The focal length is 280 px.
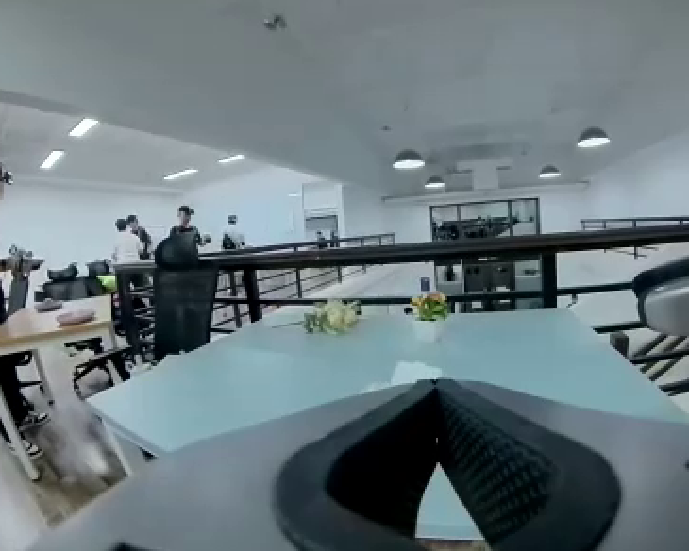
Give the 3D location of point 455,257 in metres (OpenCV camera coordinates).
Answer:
(0.426, -0.064, 1.042)

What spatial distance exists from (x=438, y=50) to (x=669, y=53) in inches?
122.84

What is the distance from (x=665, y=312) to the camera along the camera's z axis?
3.32 inches

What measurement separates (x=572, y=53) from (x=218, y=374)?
15.461 ft

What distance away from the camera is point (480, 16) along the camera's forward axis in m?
2.090

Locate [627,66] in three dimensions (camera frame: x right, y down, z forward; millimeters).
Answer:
(3766, -2916, 2002)

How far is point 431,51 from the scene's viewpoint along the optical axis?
2.803 metres

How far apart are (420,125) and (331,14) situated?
290.8 cm

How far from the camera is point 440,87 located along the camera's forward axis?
139.42 inches

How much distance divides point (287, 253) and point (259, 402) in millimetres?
841

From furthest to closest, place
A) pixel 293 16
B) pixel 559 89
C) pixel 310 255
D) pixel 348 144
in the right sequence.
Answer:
pixel 348 144, pixel 559 89, pixel 293 16, pixel 310 255

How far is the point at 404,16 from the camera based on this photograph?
229.0cm

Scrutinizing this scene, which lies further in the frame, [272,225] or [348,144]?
[272,225]

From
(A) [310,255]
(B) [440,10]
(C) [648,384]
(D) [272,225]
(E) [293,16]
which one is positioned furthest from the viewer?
(D) [272,225]

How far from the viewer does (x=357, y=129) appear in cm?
494.5

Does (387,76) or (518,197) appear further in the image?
(518,197)

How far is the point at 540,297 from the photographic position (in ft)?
3.074

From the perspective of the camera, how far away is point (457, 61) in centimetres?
290.1

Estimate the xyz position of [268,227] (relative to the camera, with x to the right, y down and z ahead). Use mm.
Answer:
(-1493, -910, 5674)

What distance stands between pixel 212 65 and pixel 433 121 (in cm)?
376.5

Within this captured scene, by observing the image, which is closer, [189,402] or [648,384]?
[648,384]

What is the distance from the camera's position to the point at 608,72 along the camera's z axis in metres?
2.268

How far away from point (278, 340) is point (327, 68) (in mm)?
3754
